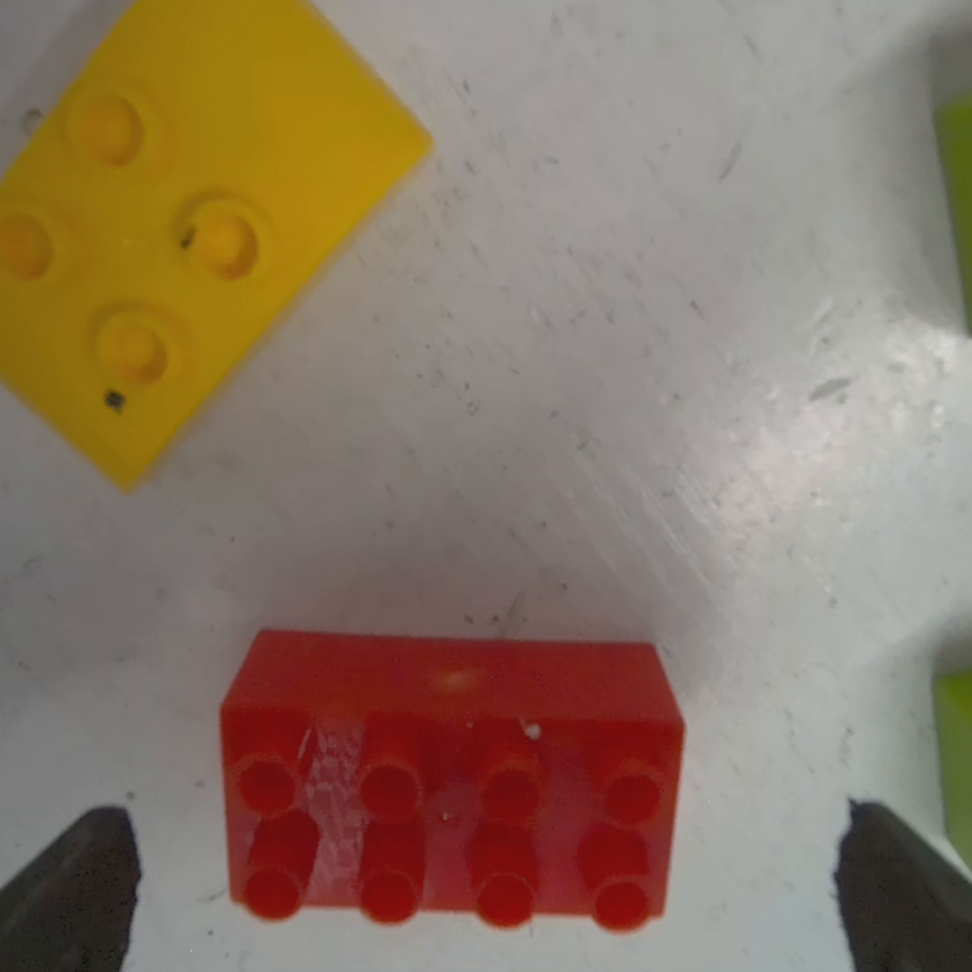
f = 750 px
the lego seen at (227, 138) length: 5.7 centimeters
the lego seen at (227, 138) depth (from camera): 8.3 centimeters
